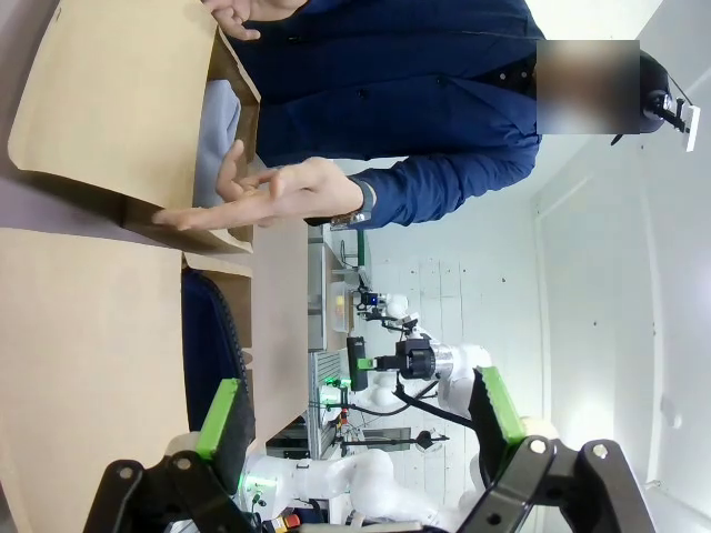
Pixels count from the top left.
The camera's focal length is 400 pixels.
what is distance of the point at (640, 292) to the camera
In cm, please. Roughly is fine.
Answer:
204 centimeters
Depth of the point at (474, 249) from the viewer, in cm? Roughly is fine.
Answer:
378 centimeters
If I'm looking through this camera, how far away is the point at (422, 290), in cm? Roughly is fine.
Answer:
374 centimeters
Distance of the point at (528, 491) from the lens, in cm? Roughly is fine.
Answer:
8 centimeters
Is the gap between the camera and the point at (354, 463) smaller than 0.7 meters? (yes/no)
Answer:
no
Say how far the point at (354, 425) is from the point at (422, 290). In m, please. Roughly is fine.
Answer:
1.60 meters
